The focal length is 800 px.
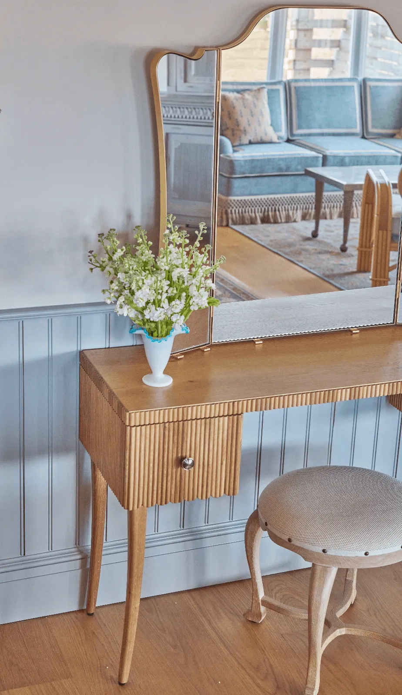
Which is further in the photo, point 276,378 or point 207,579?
point 207,579

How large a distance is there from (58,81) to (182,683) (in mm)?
1561

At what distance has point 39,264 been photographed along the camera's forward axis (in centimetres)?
205

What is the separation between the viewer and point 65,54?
1912mm

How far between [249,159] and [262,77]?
0.67 feet

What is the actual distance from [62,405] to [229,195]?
2.39ft

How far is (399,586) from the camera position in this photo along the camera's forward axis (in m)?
2.53

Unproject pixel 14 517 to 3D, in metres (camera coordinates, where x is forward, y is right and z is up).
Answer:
(2.22, -0.52, -0.47)

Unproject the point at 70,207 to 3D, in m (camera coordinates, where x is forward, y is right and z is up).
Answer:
(2.03, -0.33, 0.36)

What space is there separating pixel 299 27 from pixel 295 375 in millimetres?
901

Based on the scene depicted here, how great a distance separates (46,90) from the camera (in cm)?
192

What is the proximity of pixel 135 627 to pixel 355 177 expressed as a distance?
1.33m

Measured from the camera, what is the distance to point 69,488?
226 cm

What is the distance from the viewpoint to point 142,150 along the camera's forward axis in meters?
2.04

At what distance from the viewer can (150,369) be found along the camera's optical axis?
2.02 m

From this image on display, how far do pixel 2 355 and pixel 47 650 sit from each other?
82 centimetres

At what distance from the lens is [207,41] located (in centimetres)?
201

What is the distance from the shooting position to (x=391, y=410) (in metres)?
2.60

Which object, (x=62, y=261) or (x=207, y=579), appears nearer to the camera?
(x=62, y=261)

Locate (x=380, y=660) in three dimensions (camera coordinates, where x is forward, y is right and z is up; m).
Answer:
(2.20, 0.50, -0.87)
